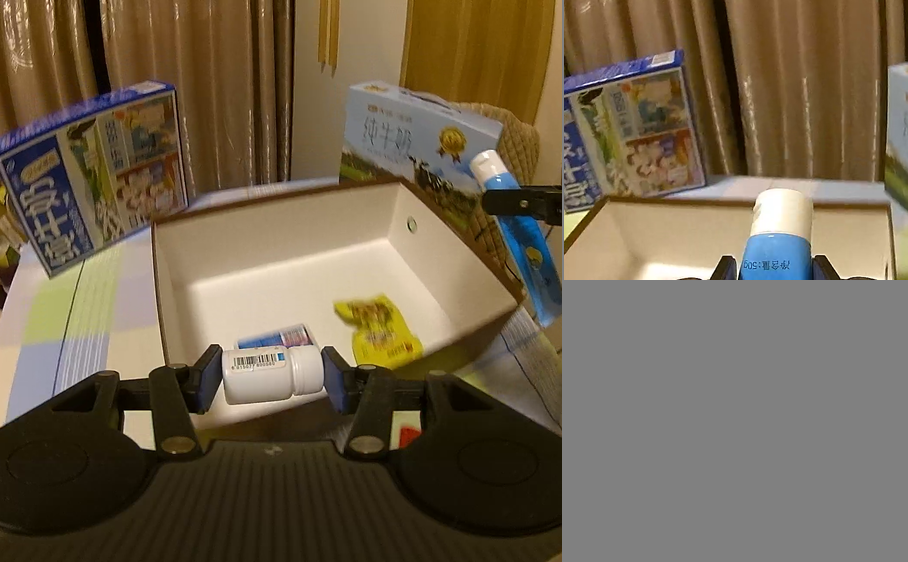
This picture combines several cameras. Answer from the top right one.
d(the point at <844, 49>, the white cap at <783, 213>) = 4.4 feet
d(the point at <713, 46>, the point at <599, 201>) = 3.8 feet
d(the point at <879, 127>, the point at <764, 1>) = 2.2 feet
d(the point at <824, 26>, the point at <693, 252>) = 3.7 feet
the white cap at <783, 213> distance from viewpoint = 0.5 feet
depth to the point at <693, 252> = 1.4 feet
